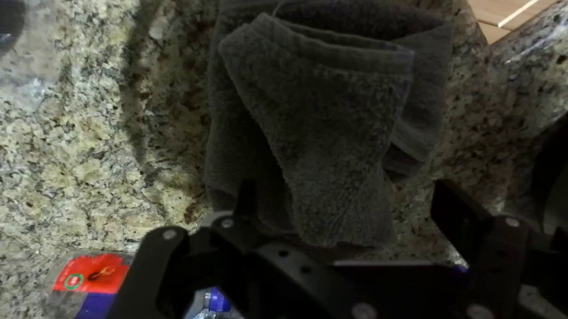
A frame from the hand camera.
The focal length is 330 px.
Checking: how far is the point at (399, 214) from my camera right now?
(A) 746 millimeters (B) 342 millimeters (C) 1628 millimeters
B
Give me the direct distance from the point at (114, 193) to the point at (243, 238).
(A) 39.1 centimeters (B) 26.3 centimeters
B
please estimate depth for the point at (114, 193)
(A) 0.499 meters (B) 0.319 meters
B
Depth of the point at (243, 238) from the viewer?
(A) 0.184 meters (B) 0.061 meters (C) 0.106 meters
C
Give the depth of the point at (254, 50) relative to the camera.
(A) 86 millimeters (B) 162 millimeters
B
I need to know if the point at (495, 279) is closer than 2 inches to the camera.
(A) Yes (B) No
B
